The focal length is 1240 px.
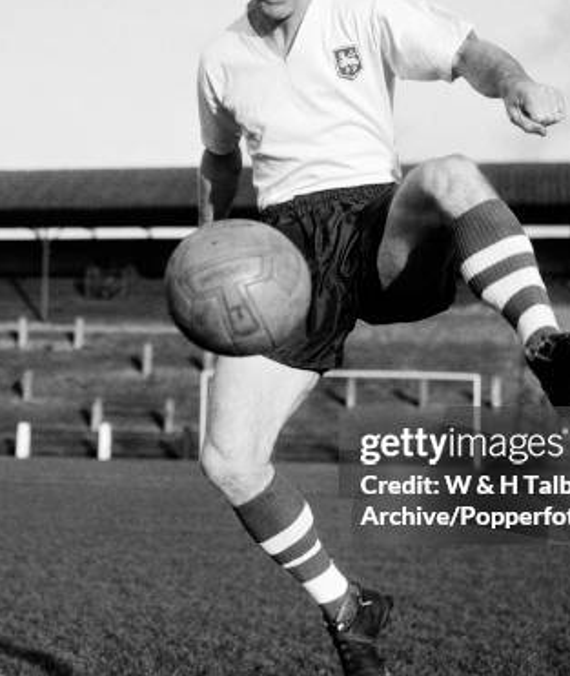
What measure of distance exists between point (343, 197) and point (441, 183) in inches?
24.2

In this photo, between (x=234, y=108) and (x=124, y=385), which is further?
(x=124, y=385)

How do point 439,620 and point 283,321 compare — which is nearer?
point 283,321

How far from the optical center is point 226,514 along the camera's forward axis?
50.3 feet

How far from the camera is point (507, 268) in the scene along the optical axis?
3708 mm

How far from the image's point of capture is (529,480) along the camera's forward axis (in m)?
17.7

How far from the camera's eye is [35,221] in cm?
4305

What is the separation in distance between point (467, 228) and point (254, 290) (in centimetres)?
68

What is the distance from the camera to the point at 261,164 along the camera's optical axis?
14.7 feet

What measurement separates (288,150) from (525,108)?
111cm

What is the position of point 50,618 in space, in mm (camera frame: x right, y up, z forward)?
(-1468, -1753, 7918)

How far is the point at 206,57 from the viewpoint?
4573 millimetres

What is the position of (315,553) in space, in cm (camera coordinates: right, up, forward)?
(11, -79, 461)

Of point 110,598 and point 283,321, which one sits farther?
point 110,598

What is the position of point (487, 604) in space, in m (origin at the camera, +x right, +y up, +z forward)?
(1.39, -1.82, 8.58)

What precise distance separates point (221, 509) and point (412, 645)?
919cm

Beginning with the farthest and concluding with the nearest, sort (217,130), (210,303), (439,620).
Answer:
(439,620)
(217,130)
(210,303)

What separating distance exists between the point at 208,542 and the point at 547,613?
15.8 feet

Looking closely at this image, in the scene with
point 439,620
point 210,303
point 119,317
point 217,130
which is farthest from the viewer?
point 119,317

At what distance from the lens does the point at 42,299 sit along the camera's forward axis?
4208cm

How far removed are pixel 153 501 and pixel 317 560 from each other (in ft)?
41.1

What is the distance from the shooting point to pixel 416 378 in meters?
31.6

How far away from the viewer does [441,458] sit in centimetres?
2207
